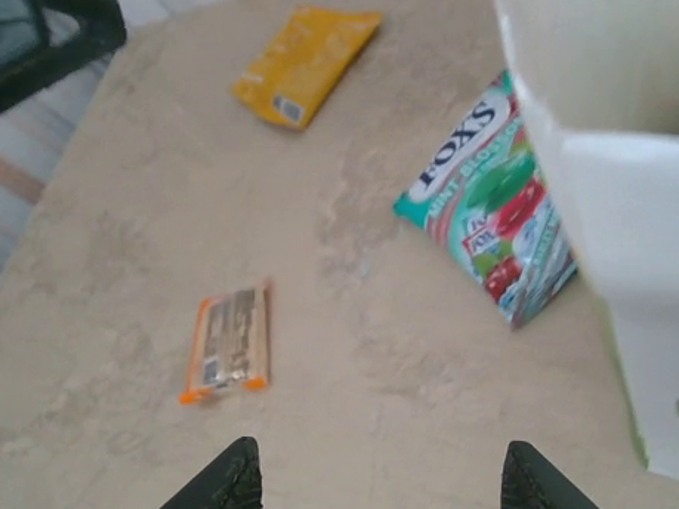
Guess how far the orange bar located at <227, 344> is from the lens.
0.478 m
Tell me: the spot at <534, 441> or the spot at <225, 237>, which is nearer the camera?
the spot at <534, 441>
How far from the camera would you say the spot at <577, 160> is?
0.107 m
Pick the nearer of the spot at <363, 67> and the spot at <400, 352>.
the spot at <400, 352>
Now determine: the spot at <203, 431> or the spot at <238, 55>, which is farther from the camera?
the spot at <238, 55>
